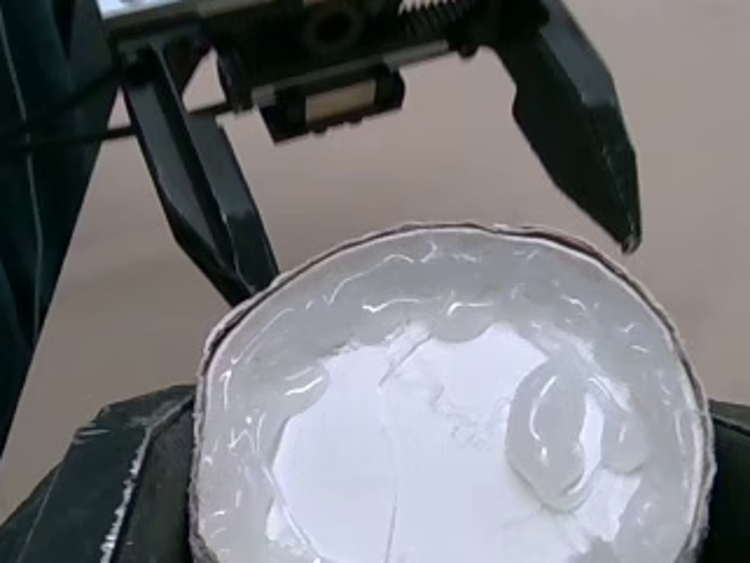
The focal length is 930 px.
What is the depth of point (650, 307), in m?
0.095
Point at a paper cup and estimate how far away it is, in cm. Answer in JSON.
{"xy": [456, 433], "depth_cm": 9.0}
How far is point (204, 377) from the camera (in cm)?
9.6
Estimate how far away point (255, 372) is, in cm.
9.5
